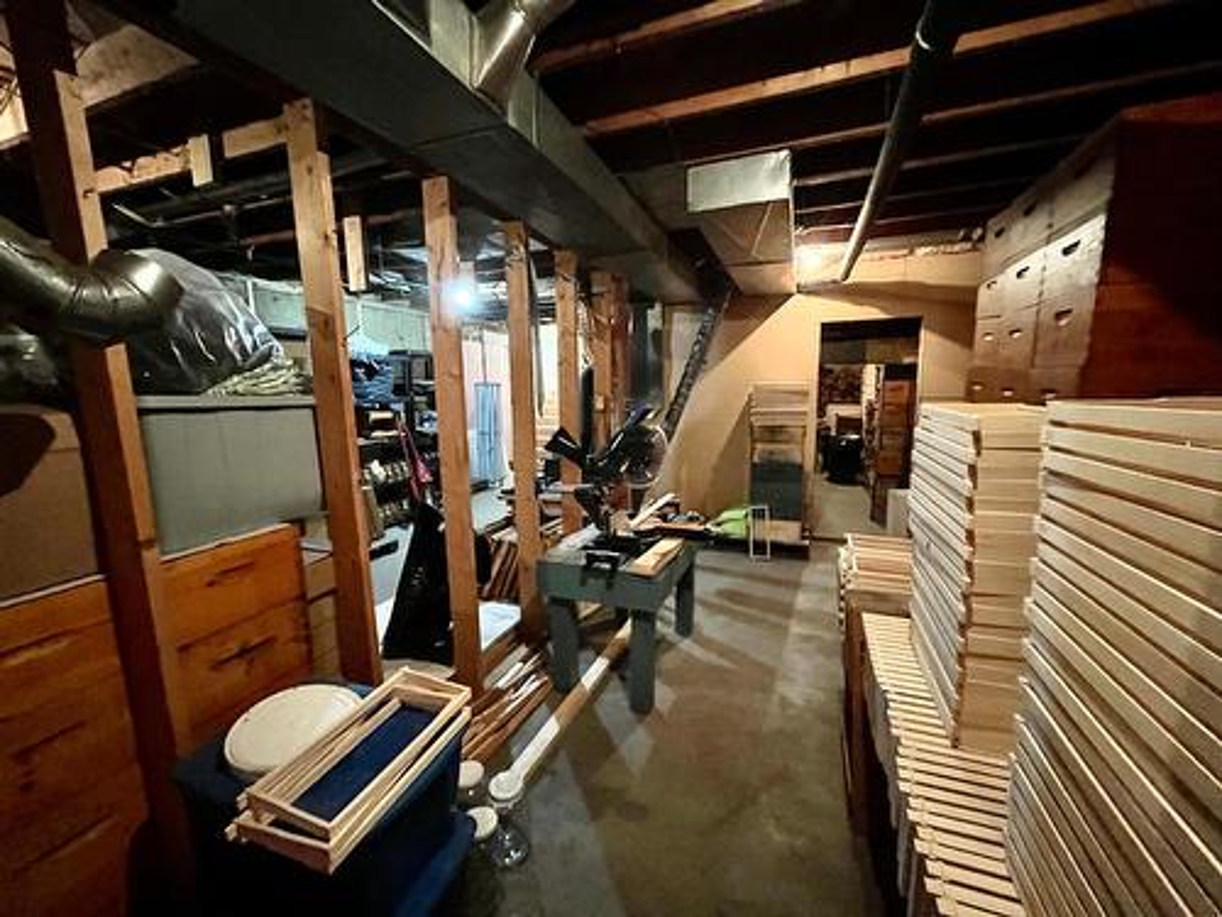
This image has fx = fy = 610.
### Which one is deeper in the image, the surface at (448,368) or the wood plank located at (333,390)?
the surface at (448,368)

### How far do you reckon the surface at (81,781) is from the wood plank located at (333,390) (m)? Roughly is fine.
approx 1.0 m

### Can you tell how far the surface at (81,781) is from the camera (m)? Roughly is fine.
It's about 1.3 m away.

